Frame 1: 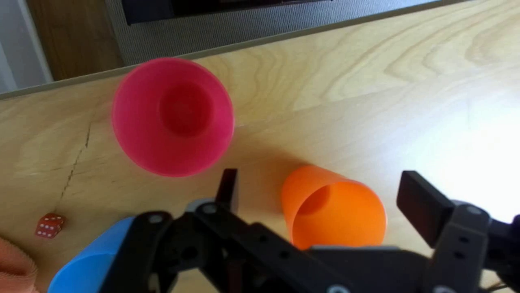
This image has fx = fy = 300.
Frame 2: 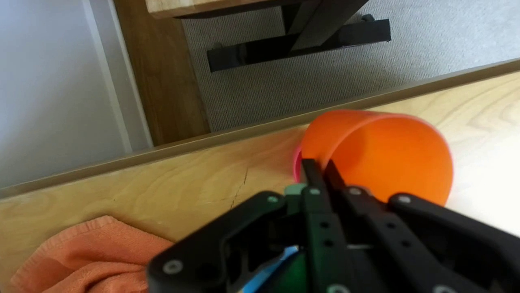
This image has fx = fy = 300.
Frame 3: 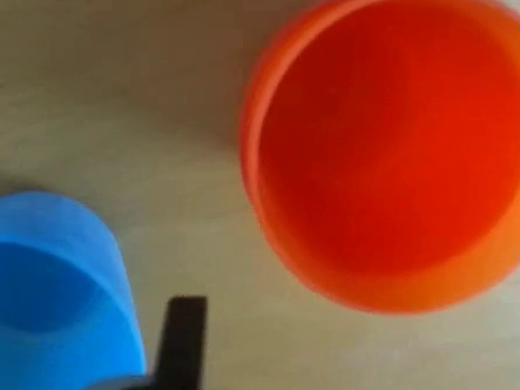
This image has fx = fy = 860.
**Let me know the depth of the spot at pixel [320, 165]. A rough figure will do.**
Around 30 cm.

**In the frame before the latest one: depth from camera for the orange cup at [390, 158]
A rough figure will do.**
Around 23 cm.

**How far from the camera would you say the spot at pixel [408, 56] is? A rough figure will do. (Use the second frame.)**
Around 112 cm.

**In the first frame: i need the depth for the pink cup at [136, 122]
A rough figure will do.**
Around 21 cm.

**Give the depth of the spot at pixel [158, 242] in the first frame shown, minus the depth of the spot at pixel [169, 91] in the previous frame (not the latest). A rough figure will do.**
-104 cm.

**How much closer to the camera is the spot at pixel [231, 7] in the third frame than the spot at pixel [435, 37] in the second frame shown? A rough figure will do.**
83 cm.

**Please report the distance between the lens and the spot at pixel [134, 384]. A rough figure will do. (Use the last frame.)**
Around 12 cm.

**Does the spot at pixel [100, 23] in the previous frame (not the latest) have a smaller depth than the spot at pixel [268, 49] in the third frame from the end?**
No.

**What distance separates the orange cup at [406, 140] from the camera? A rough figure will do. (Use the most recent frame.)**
Around 29 cm.

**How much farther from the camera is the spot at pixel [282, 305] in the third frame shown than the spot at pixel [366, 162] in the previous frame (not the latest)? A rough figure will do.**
7 cm.

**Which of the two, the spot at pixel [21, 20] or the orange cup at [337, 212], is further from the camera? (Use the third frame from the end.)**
The spot at pixel [21, 20].

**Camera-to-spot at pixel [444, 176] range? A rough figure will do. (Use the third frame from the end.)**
Around 32 cm.

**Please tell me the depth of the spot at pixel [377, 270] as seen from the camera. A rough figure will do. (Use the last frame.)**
Around 26 cm.

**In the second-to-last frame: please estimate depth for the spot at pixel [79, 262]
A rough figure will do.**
Around 36 cm.

